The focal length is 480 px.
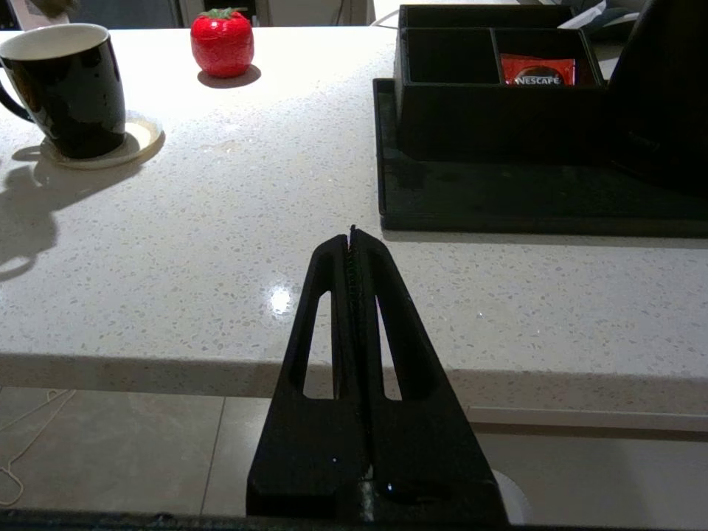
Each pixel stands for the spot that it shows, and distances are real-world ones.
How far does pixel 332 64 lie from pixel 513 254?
36.5 centimetres

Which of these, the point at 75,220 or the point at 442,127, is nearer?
the point at 75,220

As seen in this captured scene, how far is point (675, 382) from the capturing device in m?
0.266

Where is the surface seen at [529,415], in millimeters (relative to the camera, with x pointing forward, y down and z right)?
(285, 88, 103)

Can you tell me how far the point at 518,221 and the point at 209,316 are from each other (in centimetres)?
21.8

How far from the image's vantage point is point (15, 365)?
0.259 metres

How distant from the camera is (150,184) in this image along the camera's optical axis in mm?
382

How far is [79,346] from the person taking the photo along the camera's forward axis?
260 mm

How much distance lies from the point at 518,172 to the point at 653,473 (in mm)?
424

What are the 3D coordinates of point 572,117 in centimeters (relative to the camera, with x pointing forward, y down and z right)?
(39.0, -11.9, 17.4)

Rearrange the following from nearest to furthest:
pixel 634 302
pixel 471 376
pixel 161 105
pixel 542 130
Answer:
1. pixel 471 376
2. pixel 634 302
3. pixel 542 130
4. pixel 161 105

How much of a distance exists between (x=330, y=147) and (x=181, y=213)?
14.9 cm

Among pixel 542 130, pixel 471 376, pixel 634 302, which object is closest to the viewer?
pixel 471 376

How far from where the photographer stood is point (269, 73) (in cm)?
55.3

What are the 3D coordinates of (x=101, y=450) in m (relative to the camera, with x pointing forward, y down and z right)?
(1.011, 0.420, -0.573)

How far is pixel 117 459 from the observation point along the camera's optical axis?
0.999 meters

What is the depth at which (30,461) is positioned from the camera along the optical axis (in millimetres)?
990

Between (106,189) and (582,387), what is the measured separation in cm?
37.5

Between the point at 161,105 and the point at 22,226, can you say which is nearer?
the point at 22,226

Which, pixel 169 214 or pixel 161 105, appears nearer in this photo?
pixel 169 214

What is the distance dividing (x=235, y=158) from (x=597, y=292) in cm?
29.9

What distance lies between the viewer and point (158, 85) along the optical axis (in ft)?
1.737

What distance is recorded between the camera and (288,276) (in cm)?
30.5
